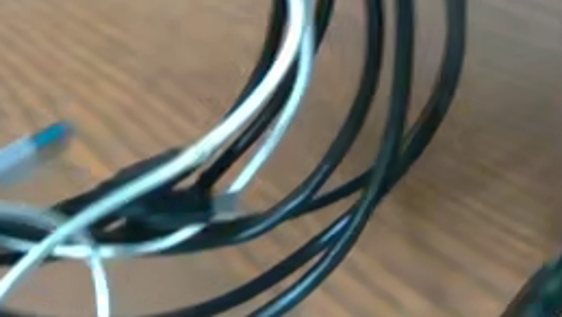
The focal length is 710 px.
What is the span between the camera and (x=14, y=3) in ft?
1.616

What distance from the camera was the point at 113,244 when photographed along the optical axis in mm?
173

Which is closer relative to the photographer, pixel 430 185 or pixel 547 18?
pixel 430 185

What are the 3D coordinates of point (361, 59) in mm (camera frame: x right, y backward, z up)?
(42, -374, 53)

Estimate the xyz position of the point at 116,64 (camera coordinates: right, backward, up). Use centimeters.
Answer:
(-10.2, -42.9, 5.8)

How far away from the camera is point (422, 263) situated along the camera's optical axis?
0.307 m

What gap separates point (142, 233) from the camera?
0.569 ft

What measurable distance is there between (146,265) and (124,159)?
68 millimetres

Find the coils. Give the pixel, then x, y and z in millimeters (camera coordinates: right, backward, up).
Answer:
(222, 74), at (-33, -398, 48)

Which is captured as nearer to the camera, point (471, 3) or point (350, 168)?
point (350, 168)

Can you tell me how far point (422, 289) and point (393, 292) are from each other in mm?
12

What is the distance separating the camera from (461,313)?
0.291 metres

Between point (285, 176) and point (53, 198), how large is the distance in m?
0.135

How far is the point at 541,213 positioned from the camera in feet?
0.992

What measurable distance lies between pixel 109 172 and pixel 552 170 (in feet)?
0.739

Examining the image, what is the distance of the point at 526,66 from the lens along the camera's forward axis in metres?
0.342

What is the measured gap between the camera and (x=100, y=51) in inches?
17.29
